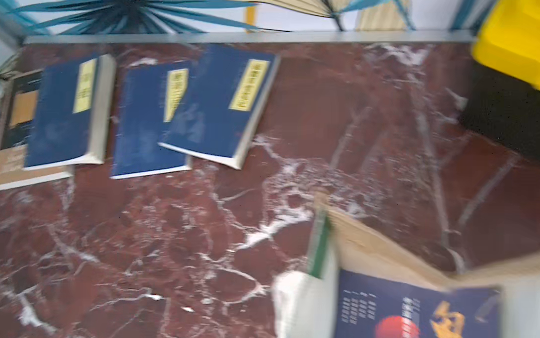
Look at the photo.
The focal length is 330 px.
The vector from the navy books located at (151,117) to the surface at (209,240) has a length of 22.2 cm.
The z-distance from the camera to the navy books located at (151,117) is 56.6 cm.
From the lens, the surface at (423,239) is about 40.2 cm away.
